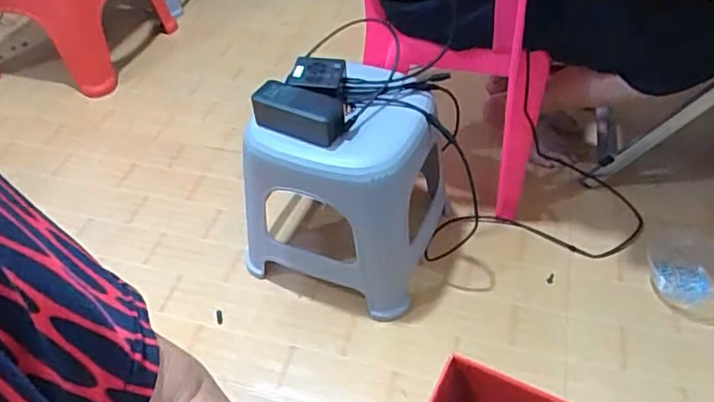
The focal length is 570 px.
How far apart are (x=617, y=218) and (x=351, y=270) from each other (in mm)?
519

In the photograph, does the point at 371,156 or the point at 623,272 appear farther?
the point at 623,272

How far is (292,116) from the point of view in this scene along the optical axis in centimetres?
80.0

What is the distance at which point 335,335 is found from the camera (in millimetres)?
945

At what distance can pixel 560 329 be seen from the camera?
0.919m

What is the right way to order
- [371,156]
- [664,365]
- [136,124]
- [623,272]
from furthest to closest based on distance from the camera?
[136,124]
[623,272]
[664,365]
[371,156]

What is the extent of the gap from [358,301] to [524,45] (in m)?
0.497

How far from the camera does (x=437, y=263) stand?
102.2 cm

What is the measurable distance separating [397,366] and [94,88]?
3.563 ft

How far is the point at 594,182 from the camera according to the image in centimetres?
113.7

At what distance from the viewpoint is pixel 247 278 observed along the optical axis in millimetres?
1034

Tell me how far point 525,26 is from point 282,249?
527 mm

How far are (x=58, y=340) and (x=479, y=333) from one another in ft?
2.635

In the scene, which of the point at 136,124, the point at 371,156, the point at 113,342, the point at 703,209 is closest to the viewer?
the point at 113,342

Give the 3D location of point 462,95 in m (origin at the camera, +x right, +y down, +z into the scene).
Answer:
(0.220, -0.218, 1.186)

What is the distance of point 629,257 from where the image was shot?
3.344ft

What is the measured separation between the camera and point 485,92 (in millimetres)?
1186

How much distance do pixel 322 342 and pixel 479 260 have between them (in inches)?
12.51

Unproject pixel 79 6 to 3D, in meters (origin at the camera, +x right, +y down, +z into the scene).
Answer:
(-0.692, -0.482, 1.394)

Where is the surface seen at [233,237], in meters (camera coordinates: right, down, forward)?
(-0.234, 0.069, 1.076)

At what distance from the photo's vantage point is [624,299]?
962 mm

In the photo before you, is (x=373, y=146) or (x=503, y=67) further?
(x=503, y=67)

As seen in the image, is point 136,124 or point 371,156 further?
point 136,124
